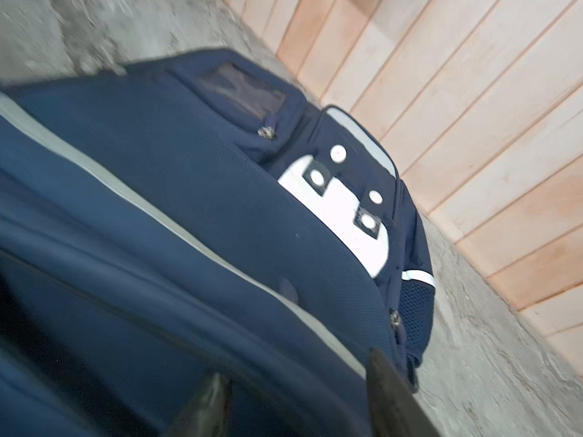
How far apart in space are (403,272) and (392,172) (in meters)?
0.115

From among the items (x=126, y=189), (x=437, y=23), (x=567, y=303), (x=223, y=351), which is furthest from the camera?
(x=567, y=303)

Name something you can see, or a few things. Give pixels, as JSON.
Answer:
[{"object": "bag", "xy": [168, 210]}]

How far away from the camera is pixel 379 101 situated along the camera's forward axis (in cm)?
51.7

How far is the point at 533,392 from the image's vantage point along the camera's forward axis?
0.385m

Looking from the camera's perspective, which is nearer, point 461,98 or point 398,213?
point 398,213

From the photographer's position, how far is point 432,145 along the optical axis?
0.490 m

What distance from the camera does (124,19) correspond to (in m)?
0.430

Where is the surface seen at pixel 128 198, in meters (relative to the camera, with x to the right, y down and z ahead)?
(-0.067, -0.008, 0.125)

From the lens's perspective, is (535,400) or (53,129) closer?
(53,129)

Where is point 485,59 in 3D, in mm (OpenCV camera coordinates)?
(276, -213, 405)

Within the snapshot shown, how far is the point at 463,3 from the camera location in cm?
39.7

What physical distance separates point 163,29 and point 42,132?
1.392 ft

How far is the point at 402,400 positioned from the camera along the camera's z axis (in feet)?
0.238

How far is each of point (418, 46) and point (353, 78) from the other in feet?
0.391

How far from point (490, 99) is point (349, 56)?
240 millimetres

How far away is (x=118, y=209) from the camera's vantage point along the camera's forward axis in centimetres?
12.1

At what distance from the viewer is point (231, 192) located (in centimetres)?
19.4
